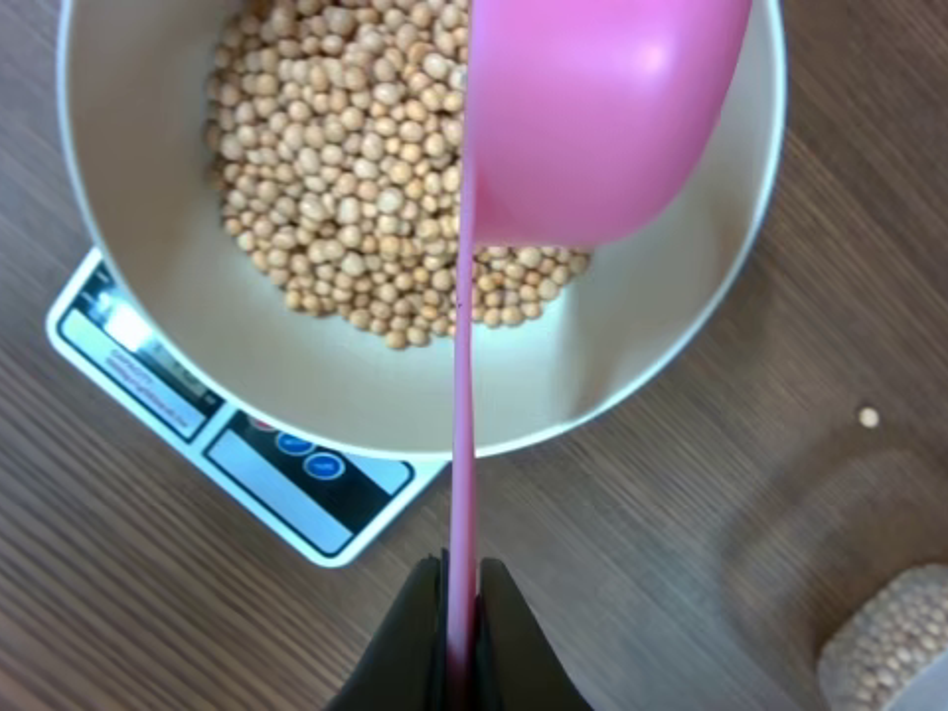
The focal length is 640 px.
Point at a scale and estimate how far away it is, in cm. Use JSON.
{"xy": [320, 492], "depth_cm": 25.2}
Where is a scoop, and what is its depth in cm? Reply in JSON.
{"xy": [597, 72], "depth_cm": 10.1}
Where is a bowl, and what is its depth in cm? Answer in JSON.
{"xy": [307, 372], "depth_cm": 18.3}
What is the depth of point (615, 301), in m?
0.188
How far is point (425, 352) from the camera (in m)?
0.210
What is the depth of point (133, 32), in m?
0.161
